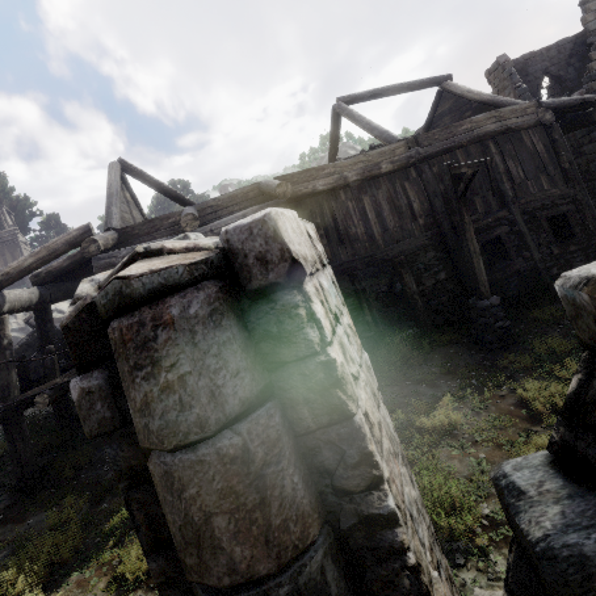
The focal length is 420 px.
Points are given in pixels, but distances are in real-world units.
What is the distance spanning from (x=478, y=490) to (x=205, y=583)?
5.70m

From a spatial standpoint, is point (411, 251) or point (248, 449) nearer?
point (248, 449)

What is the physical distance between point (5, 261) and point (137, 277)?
4026 centimetres

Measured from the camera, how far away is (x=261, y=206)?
962 centimetres

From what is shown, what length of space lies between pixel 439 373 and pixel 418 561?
8.57m

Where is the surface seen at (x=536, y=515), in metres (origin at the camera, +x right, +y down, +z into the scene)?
(1.24, 1.12, 2.35)

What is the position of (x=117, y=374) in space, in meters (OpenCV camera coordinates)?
(-0.91, 0.38, 2.17)

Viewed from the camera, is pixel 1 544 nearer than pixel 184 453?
No

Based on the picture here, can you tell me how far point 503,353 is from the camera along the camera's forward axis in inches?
415

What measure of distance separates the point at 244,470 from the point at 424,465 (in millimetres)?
6171

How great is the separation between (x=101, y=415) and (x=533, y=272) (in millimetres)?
13939

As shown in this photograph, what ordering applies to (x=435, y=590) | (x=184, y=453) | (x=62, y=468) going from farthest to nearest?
(x=62, y=468) → (x=435, y=590) → (x=184, y=453)

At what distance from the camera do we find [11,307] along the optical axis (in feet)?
30.8

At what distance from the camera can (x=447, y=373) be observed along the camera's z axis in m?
10.2

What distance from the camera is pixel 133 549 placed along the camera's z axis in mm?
6640

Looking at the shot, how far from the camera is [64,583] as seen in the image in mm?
6474

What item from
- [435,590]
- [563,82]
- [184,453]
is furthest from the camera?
[563,82]

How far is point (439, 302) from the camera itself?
1277 cm

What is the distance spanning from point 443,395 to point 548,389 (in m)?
1.94

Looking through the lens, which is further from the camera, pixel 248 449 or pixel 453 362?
pixel 453 362

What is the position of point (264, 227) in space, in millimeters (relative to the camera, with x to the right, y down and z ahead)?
(-152, -323, 1877)

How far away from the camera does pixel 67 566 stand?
22.5 ft

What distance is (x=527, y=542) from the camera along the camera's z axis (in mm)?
2337
